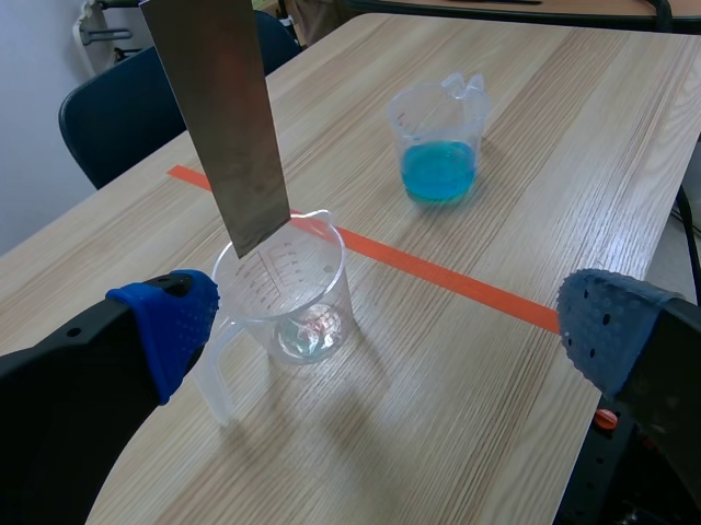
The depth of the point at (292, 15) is 1950 millimeters.
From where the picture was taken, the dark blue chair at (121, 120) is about 630 millimeters away.
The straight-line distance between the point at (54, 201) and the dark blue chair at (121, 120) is 1544 millimeters.
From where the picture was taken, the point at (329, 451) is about 292 millimeters away.
